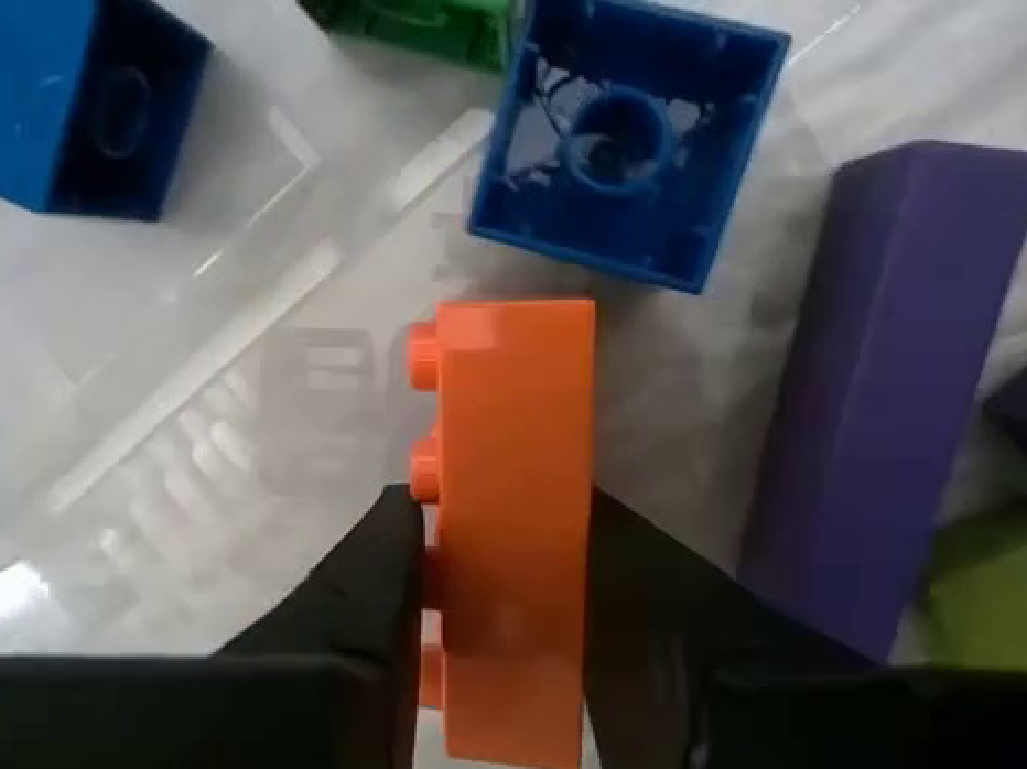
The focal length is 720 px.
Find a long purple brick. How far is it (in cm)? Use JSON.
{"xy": [891, 377], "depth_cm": 8.8}
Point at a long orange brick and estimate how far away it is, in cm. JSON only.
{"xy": [510, 525], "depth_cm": 9.0}
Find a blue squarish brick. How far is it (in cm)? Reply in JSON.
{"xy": [629, 135], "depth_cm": 9.0}
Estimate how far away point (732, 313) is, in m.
0.108
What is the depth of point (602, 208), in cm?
9.2
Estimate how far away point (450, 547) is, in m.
0.092
